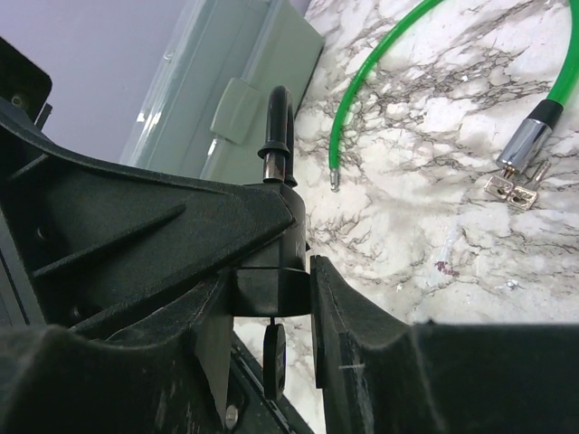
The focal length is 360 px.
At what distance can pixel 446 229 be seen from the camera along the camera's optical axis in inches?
12.67

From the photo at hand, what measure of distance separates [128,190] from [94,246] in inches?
0.85

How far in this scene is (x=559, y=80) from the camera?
0.897 feet

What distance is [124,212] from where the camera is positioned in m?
0.121

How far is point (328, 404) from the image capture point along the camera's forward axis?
104 millimetres

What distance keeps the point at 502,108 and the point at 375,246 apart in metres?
0.176

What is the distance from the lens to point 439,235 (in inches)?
12.83

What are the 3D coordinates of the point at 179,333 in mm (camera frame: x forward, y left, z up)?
(74, 24, -24)

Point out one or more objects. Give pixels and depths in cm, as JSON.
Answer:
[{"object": "key", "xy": [274, 362], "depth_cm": 12.5}]

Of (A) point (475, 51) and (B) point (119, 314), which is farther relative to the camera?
(A) point (475, 51)

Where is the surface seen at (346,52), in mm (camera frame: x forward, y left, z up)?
(563, -86, 266)

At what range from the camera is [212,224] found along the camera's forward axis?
117 millimetres

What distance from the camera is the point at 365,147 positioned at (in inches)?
17.68

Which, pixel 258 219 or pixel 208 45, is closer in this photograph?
pixel 258 219

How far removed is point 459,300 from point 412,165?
0.153 meters

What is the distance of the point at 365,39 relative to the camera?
0.530m

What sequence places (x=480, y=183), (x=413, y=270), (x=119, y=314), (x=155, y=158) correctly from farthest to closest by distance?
(x=155, y=158) → (x=413, y=270) → (x=480, y=183) → (x=119, y=314)

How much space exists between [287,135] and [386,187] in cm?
27.6
